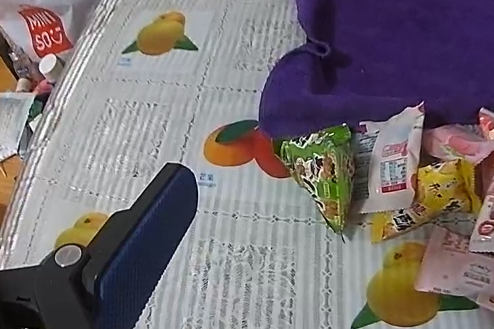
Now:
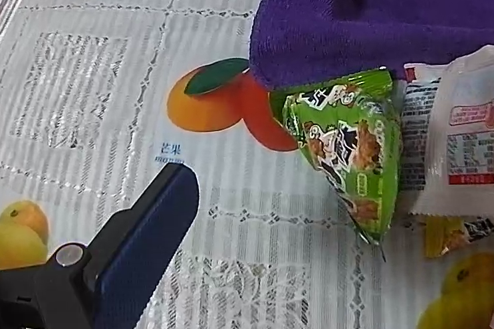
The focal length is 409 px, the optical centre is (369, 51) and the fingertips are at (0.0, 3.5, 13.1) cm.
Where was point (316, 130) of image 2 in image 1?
[300, 160]
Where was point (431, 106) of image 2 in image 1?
[373, 147]
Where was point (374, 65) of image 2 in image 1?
[339, 122]
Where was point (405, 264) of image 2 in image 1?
[359, 246]
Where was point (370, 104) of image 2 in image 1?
[329, 141]
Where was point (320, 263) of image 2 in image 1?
[303, 246]
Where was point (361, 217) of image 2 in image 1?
[328, 214]
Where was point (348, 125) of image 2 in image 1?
[318, 155]
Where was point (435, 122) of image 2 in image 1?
[374, 155]
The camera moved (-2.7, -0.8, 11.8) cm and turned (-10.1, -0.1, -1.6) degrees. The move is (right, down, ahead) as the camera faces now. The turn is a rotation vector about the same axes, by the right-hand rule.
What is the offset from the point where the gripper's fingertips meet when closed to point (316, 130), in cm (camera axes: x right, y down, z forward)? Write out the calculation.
In image 1: (300, 160)
Lens distortion: too large to triangulate
Depth by eye ~ 17.0 cm
Right of the camera = (x - centre x) * depth / focal length = (316 - 369) * 17.0 / 409 = -2.2 cm
Down from the camera = (y - centre y) * depth / focal length = (130 - 51) * 17.0 / 409 = 3.3 cm
From the fingertips = (right, down, depth) - fingertips = (-2.2, 3.3, 17.0) - (0.0, 3.5, 13.1) = (-2.2, -0.2, 3.9) cm
Between the fingers? no
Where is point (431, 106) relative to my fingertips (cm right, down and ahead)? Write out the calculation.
In image 1: (373, 147)
Lens distortion: small
With the camera's turn undone = (373, 147) rotated by (10.1, 0.1, 1.6) degrees = (372, 73)
Disparity in x = 372 - 431 = -59 px
Pixels from centre = 372 - 369 = 3 px
Depth = (focal length * move right - pixels from centre * move ahead) / disparity = (409 * (-2.7) - 3 * 11.8) / (-59) = (-1104.3 - 35.4) / (-59) = -1139.7 / (-59) = 19.3 cm
Right of the camera = (x - centre x) * depth / focal length = (431 - 369) * 19.3 / 409 = 2.9 cm
Down from the camera = (y - centre y) * depth / focal length = (106 - 51) * 19.3 / 409 = 2.6 cm
From the fingertips = (right, down, depth) - fingertips = (2.9, 2.6, 19.3) - (0.0, 3.5, 13.1) = (2.9, -0.9, 6.2) cm
Between the fingers? no
